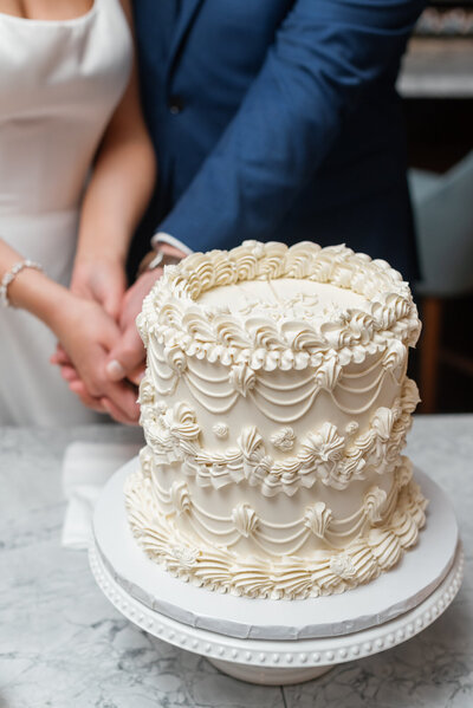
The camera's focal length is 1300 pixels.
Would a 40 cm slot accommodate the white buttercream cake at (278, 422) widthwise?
yes
